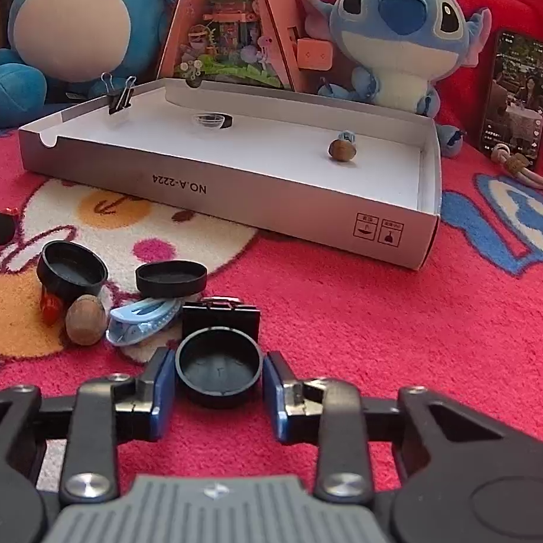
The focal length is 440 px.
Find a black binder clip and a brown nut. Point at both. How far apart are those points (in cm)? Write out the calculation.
Black binder clip: at (220, 316), depth ≈ 18.2 cm
Brown nut: at (87, 328), depth ≈ 17.4 cm
Gap in the image plane ≈ 5.5 cm
Depth gap = 18.2 − 17.4 = 0.8 cm
Total distance = √(gap in the image plane² + depth gap²) = √(5.5² + 0.8²) = 5.6 cm
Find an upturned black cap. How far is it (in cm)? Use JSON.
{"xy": [218, 364], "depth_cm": 16.9}
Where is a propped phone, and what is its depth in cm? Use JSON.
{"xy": [519, 95], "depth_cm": 39.1}
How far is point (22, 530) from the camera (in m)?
0.044
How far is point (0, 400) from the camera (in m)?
0.079
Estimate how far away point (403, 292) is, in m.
0.214
